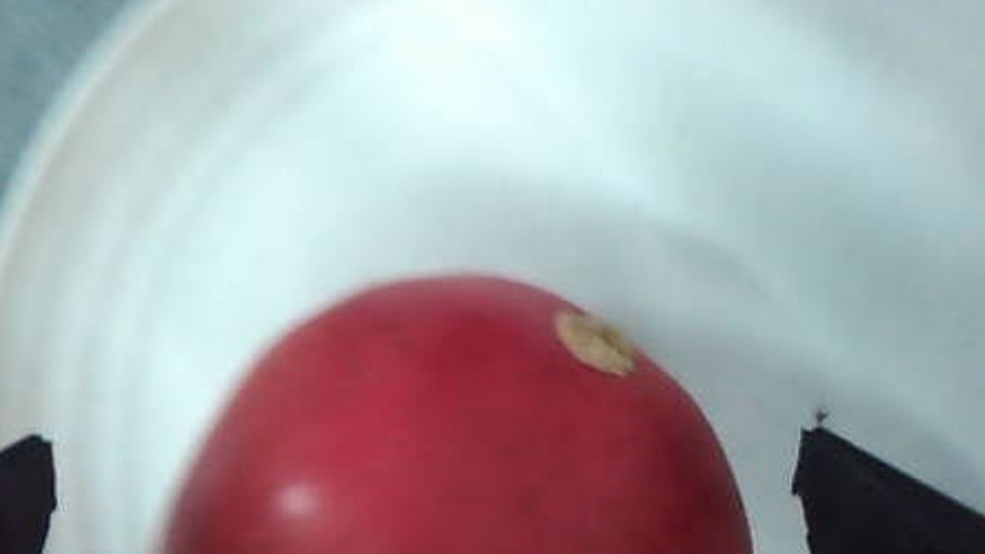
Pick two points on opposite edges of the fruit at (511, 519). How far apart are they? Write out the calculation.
Actual size ≈ 7.0 cm
Edge pixels: (170, 519), (743, 519)
Size in the image = 743 − 170 = 573 px
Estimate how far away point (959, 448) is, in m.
0.159
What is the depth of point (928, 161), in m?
0.163
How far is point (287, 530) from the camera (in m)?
0.110
